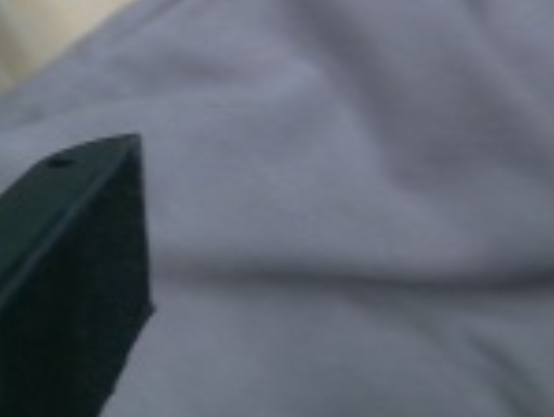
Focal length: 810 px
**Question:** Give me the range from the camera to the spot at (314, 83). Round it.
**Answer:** About 22 centimeters

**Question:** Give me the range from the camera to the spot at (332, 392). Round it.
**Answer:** About 18 centimeters

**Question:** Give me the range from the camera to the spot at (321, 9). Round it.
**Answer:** About 23 centimeters

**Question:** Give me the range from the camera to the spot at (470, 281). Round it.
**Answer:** About 19 centimeters

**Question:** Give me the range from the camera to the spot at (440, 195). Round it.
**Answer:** About 20 centimeters

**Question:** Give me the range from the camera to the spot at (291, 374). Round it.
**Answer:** About 19 centimeters

